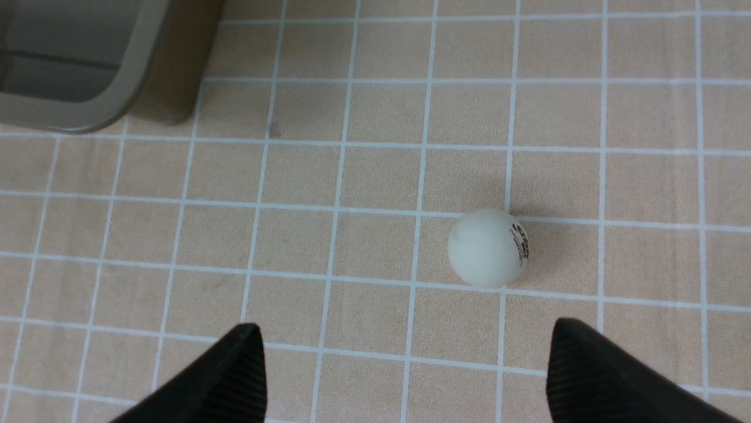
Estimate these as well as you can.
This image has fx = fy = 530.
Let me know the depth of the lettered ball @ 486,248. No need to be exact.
approximately 10 in

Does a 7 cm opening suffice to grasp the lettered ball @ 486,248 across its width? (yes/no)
yes

